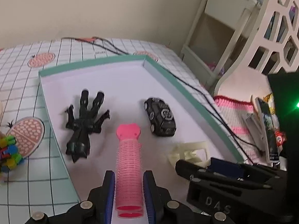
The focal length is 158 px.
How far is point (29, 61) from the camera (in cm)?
28.2
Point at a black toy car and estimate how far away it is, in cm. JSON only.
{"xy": [161, 120], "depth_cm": 20.7}
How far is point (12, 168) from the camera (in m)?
0.14
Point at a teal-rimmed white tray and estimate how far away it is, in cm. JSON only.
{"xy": [89, 65], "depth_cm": 26.9}
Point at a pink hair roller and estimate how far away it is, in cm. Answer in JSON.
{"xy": [129, 163], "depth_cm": 14.2}
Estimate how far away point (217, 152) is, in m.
0.23
